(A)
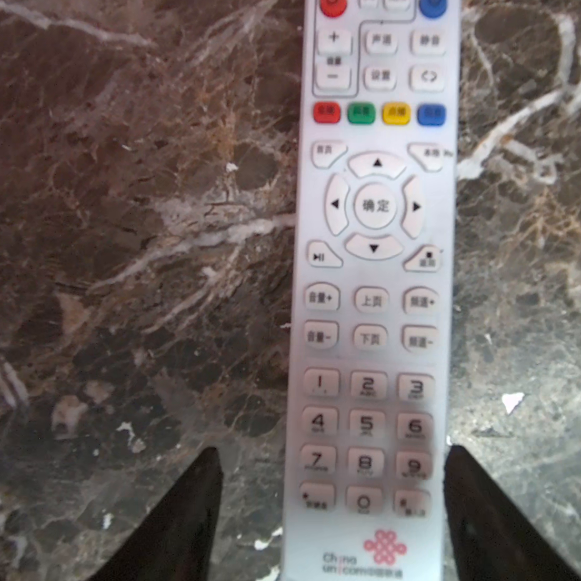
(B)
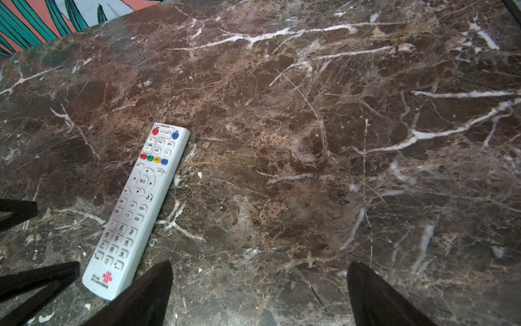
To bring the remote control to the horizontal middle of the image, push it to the right.
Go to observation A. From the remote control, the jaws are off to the left as seen in the photo.
